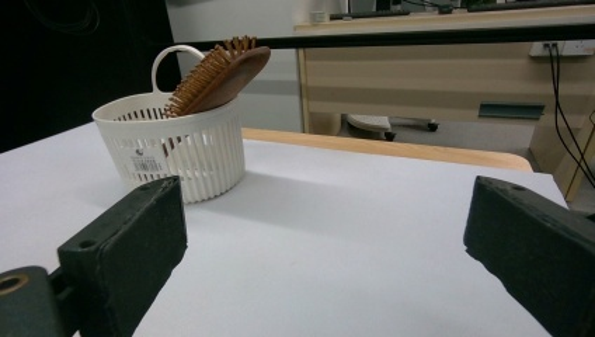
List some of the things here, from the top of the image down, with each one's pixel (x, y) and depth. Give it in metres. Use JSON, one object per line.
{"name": "white power outlet", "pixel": [538, 49], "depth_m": 1.081}
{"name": "brown wooden hairbrush", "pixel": [226, 70], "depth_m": 0.267}
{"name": "white plastic basket", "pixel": [205, 149], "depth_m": 0.316}
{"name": "wooden desk", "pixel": [438, 153], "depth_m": 0.449}
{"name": "wooden desk", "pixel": [312, 240], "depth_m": 0.271}

